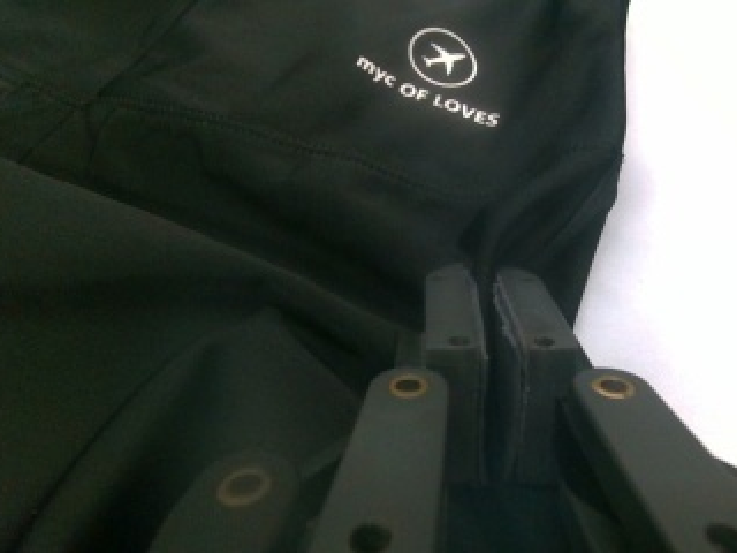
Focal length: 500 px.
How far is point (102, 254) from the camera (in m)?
0.13
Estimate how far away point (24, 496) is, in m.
0.09
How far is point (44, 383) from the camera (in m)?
0.11
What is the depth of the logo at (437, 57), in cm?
16.9
